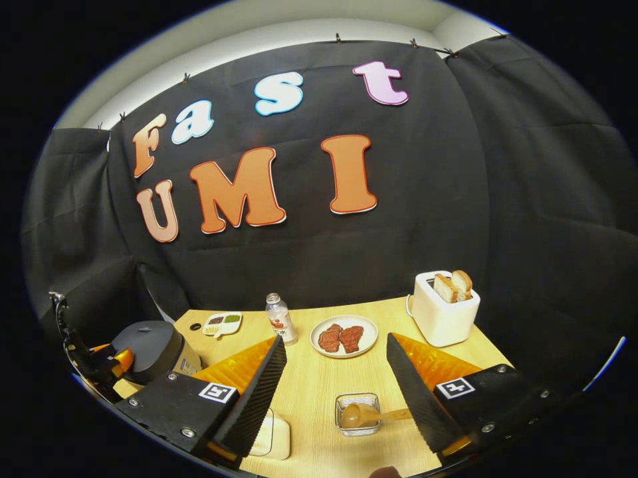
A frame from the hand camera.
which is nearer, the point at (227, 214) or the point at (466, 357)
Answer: the point at (466, 357)
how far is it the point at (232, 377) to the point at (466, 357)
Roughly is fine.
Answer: 20 in
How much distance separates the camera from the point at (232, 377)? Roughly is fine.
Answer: 3 in
